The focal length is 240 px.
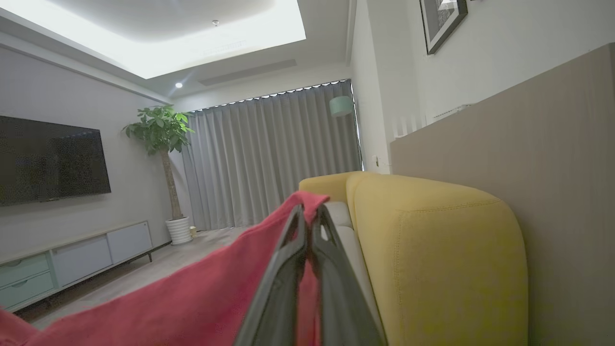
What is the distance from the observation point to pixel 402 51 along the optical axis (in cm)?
174.5

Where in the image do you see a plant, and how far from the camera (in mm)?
[161, 129], 3240 mm

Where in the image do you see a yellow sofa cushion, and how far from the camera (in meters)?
(432, 250), 0.514 meters

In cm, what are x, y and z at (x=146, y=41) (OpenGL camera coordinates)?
(-199.9, 186.9, -284.6)

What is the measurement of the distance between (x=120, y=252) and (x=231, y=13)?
283.4 cm

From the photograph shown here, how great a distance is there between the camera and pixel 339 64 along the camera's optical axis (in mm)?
3725

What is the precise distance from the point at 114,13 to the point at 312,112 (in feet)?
8.657

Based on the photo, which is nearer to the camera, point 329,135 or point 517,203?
point 517,203

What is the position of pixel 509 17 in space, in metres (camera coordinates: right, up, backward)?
(0.693, 0.602, -0.767)

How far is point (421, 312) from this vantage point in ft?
1.745

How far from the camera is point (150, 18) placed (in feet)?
8.060

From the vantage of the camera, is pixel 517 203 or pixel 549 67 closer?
pixel 517 203

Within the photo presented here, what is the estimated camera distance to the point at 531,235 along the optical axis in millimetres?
503

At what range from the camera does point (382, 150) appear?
80.88 inches

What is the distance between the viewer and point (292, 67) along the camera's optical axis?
12.208ft

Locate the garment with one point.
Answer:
(192,298)

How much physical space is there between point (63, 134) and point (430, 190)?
10.490 feet

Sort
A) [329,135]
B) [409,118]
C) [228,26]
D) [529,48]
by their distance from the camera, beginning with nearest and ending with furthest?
[529,48] → [409,118] → [228,26] → [329,135]

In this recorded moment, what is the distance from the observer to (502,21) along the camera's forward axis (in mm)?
807

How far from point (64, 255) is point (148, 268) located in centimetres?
77.6
